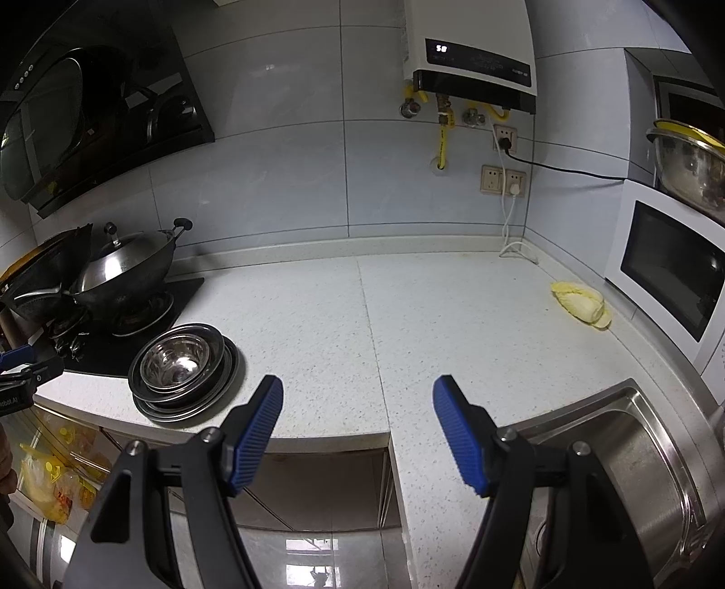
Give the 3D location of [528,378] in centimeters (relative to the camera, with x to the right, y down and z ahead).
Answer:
(26.6, 11.3, 36.7)

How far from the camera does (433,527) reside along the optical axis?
0.688 feet

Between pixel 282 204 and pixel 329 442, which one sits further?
pixel 282 204

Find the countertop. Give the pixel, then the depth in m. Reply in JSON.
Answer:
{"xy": [443, 317], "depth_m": 0.524}

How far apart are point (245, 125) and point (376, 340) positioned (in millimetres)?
638

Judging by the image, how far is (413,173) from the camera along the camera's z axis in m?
0.705

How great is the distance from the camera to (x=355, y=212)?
0.751 metres

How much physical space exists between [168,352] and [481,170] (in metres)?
0.913

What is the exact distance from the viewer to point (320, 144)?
0.639 meters

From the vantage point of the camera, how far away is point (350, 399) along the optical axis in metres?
0.361

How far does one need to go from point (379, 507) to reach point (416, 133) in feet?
3.199

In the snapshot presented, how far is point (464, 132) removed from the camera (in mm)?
644

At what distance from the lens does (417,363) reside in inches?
16.52

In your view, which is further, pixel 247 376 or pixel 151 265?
pixel 151 265

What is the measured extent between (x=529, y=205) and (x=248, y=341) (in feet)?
3.042

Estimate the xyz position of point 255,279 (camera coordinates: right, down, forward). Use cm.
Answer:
(-26.3, -6.9, 68.0)

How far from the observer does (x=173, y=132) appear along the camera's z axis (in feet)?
1.657

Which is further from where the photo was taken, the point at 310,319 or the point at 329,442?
the point at 310,319
